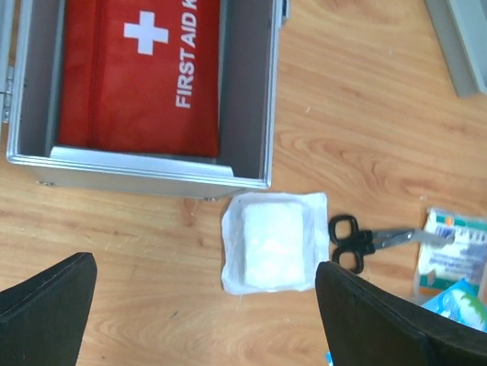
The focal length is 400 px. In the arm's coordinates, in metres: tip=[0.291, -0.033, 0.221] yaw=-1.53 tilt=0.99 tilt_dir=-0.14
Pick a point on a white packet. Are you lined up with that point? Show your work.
White packet: at (275, 223)
Spot straight below the gripper: (142, 254)
Offset right in the image ≈ 0.119 m
Offset up in the image ≈ 0.031 m
Image right, in the arm's axes = (cos(yaw), sin(yaw)) = (cos(-1.53), sin(-1.53)) = (0.041, -0.999)
Image up, in the arm's axes = (-sin(yaw), cos(yaw)) = (0.999, 0.041)
Move = offset right * image right + offset up * image up = 0.119 * (0.041, -0.999) + 0.031 * (0.999, 0.041) = (0.036, -0.118) m
Target = tip + move = (0.291, -0.033) + (0.036, -0.118) = (0.327, -0.151) m
Length of the move = sqrt(0.036^2 + (-0.118)^2) = 0.123 m
Lined up (within 0.02 m)? 0.123 >= 0.02, so no
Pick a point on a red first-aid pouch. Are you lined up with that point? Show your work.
Red first-aid pouch: at (142, 31)
Spot straight below the gripper: (142, 254)
Offset right in the image ≈ -0.010 m
Offset up in the image ≈ 0.186 m
Image right, in the arm's axes = (cos(yaw), sin(yaw)) = (cos(-1.53), sin(-1.53)) = (0.041, -0.999)
Image up, in the arm's axes = (-sin(yaw), cos(yaw)) = (0.999, 0.041)
Move = offset right * image right + offset up * image up = -0.010 * (0.041, -0.999) + 0.186 * (0.999, 0.041) = (0.185, 0.018) m
Target = tip + move = (0.291, -0.033) + (0.185, 0.018) = (0.476, -0.015) m
Length of the move = sqrt(0.185^2 + 0.018^2) = 0.186 m
Lined up (within 0.02 m)? 0.186 >= 0.02, so no
